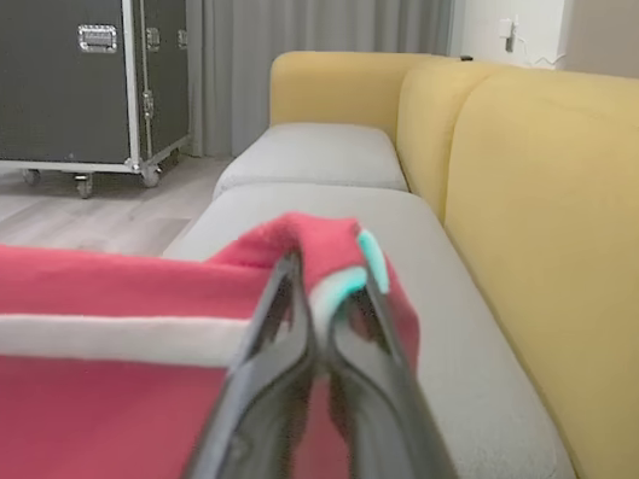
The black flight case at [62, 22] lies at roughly 92.4 inches from the camera.
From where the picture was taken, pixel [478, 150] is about 48.6 inches away.
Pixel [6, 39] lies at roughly 93.1 inches from the camera.
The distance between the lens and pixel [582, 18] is 59.4 inches.
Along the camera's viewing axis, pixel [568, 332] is 27.2 inches out.
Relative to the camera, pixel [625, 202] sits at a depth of 23.8 inches.
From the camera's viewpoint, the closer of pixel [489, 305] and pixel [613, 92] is pixel [613, 92].
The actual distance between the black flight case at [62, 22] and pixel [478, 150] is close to 74.2 inches.
